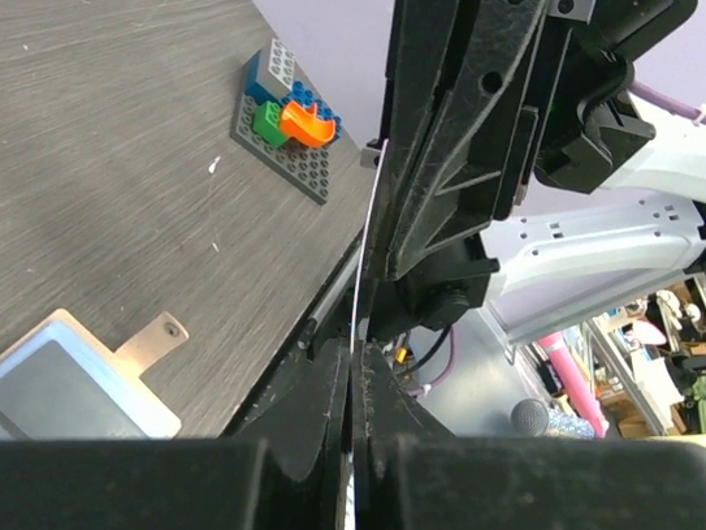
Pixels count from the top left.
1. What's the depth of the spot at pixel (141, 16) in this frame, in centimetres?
The spot at pixel (141, 16) sits about 52.2 cm away.
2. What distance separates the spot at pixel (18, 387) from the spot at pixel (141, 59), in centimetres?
roughly 31.8 cm
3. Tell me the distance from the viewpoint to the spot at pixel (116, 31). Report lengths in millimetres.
486 mm.
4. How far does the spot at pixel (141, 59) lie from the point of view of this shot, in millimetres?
Its depth is about 494 mm.
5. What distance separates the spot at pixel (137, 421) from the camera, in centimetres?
Depth: 33.1 cm.
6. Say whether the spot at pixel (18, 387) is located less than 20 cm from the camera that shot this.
No
